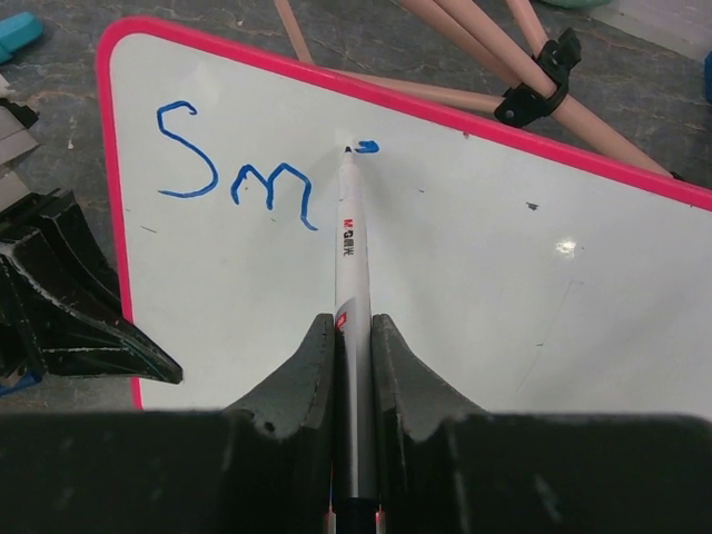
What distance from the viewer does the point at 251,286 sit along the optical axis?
245mm

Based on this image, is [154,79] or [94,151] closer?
[154,79]

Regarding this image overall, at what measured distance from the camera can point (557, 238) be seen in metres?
0.186

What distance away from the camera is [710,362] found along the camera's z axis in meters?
0.195

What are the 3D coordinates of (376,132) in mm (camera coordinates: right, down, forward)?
(8, -51, 185)

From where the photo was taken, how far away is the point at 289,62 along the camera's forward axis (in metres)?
0.181

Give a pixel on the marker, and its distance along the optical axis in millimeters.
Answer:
[352, 267], 142 millimeters

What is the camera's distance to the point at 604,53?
1.410 ft

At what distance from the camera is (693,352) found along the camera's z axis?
0.194 metres

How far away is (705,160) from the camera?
0.407 meters

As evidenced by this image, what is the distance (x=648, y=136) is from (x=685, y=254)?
11.54 inches

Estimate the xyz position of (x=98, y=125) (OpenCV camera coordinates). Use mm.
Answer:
(-226, -125, 424)

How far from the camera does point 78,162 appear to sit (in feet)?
1.364

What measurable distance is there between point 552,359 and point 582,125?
20.2 cm

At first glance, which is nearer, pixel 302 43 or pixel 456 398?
pixel 456 398

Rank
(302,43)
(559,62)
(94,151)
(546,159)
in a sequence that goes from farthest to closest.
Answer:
(94,151), (302,43), (559,62), (546,159)

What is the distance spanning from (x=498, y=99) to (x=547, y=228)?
0.218 m

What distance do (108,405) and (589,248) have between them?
358mm
